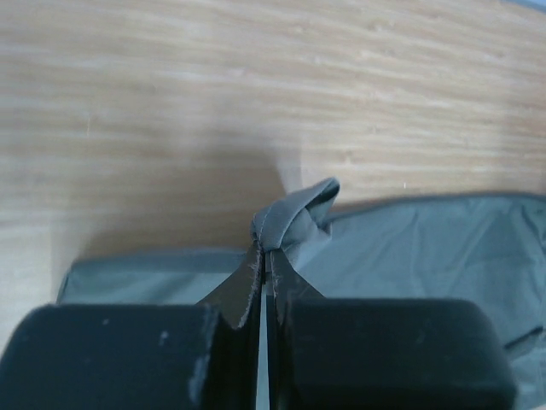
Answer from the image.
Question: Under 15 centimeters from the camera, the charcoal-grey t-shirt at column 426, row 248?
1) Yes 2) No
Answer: 2

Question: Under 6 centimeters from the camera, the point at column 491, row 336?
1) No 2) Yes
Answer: 2

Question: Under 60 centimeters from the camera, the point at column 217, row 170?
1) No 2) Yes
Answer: 2

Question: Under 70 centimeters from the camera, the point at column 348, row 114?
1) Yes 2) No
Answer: 1

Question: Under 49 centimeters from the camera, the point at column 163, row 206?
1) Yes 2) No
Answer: 1

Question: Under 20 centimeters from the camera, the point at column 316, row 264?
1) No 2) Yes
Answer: 1

